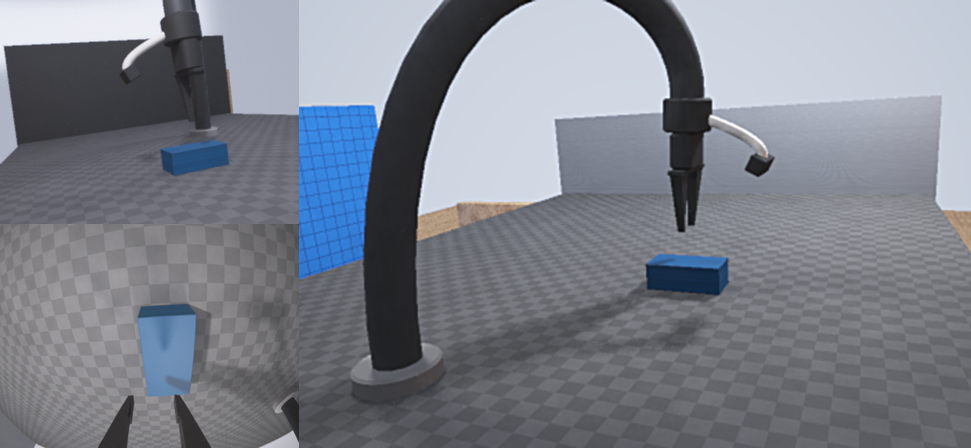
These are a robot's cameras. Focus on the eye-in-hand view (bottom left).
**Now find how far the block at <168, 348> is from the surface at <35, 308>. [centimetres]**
~19.9 centimeters

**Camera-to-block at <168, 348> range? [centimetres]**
Maybe 15.0 centimeters.

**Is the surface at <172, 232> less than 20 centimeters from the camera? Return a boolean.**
True

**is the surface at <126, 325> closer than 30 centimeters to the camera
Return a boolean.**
True

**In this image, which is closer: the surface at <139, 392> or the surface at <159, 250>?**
The surface at <159, 250> is nearer.

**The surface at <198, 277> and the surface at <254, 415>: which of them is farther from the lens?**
I think the surface at <254, 415>.

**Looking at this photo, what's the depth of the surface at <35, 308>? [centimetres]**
It's roughly 17.3 centimeters from the lens.

